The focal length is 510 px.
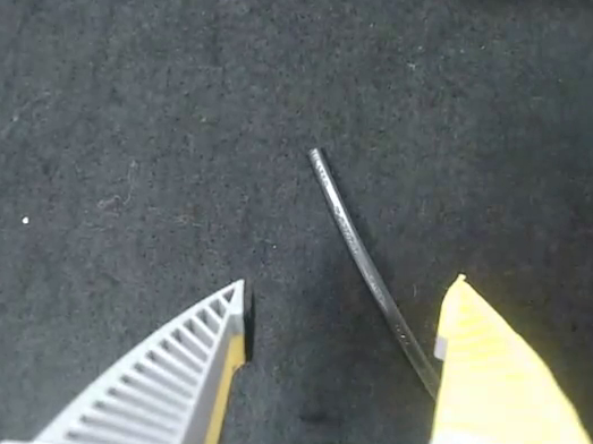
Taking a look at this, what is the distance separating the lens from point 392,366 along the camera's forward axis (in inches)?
6.28

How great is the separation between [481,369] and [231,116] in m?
0.11

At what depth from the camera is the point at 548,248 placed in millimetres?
164

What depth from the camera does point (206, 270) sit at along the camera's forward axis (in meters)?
0.16

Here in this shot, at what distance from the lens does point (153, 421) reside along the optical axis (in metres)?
0.09

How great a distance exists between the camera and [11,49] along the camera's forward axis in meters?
0.17

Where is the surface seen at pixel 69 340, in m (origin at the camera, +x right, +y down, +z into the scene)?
(-0.071, 0.037, 0.160)

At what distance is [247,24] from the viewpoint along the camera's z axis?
174 mm

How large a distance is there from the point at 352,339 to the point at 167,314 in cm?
5.8

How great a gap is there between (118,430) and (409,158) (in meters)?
0.12

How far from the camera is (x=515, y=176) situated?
167 millimetres

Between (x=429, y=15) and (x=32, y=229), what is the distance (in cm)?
14.9

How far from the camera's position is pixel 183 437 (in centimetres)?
8.2

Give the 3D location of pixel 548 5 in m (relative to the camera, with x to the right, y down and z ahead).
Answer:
(0.083, -0.072, 0.175)

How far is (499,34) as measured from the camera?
0.17m

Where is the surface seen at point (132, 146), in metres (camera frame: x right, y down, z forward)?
(-0.054, -0.025, 0.168)

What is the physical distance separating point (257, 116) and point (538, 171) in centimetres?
9.1
